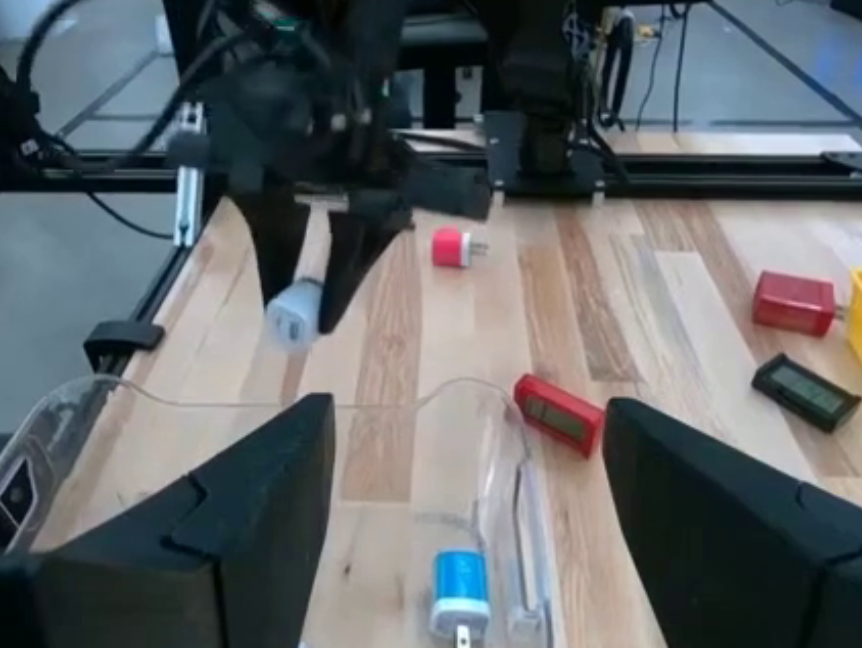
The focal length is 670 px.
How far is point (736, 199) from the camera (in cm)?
72.7
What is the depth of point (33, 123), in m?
0.750
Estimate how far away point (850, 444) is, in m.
0.452
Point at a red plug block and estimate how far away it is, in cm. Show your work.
Position in the image: (791, 299)
Endpoints: (789, 330), (800, 278)
Apparent span = √((800 - 789)² + (330 - 278)²) = 53 px
Physical span ≈ 4.6 cm
Distance from the camera = focal length · physical span / apparent span = 670 · 4.6 / 53 = 58.2 cm
